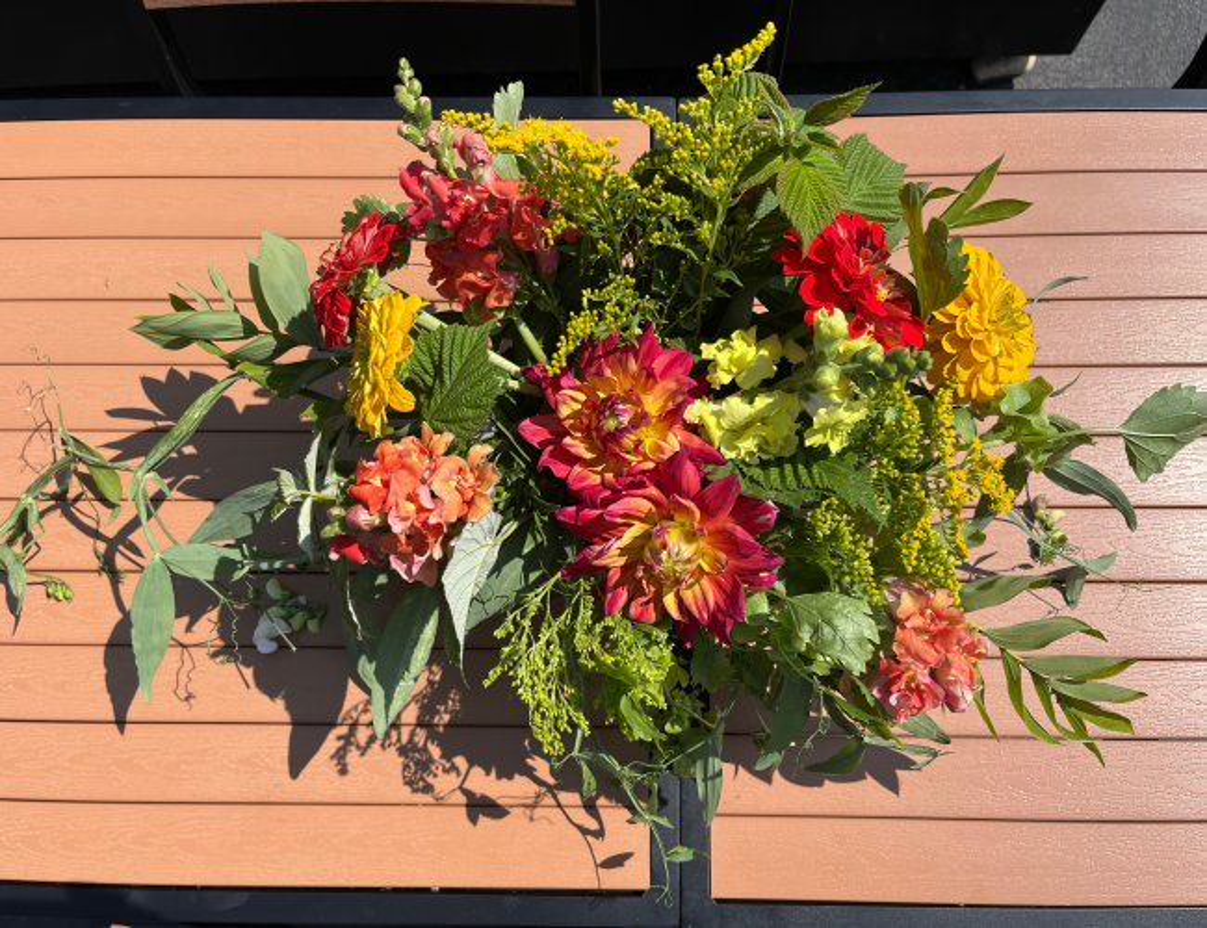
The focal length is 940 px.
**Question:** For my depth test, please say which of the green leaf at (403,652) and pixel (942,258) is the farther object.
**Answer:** The green leaf at (403,652).

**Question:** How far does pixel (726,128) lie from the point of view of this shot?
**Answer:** Looks like 47.4 cm.

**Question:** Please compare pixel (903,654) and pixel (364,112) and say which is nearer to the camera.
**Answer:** Pixel (903,654) is in front.

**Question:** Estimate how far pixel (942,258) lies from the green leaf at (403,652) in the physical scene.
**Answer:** Best guess: 39.2 cm.

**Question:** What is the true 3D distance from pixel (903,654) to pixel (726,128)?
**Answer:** Just about 29.4 cm.

